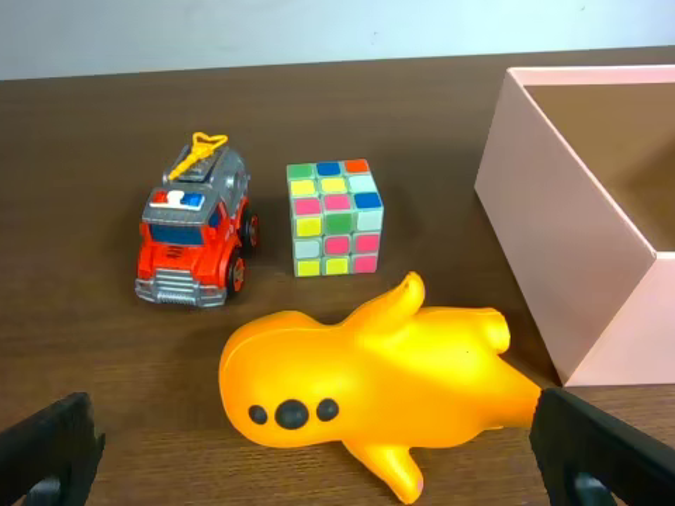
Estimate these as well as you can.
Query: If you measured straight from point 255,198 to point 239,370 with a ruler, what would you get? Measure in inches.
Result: ~8.2 inches
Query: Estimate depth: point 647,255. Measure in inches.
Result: ~7.4 inches
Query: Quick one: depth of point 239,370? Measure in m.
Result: ~0.197 metres
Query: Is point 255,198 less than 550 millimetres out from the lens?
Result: Yes
